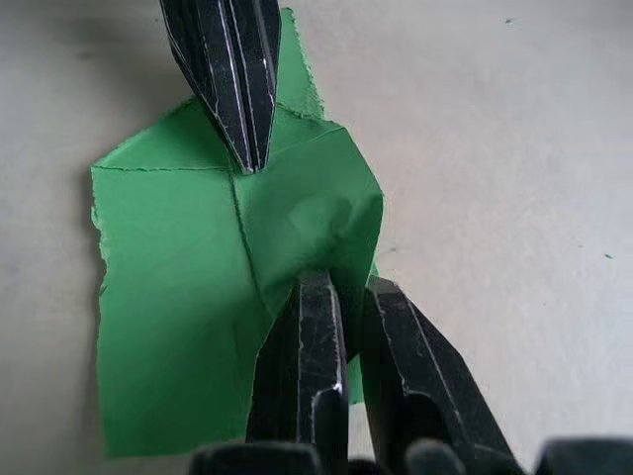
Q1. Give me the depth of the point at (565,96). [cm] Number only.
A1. 15.7

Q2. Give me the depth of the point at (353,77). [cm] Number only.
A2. 14.4

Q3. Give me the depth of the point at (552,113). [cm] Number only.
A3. 15.1

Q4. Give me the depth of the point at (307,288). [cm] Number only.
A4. 8.5

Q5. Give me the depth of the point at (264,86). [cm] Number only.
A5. 10.9

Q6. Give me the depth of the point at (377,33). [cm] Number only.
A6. 15.6

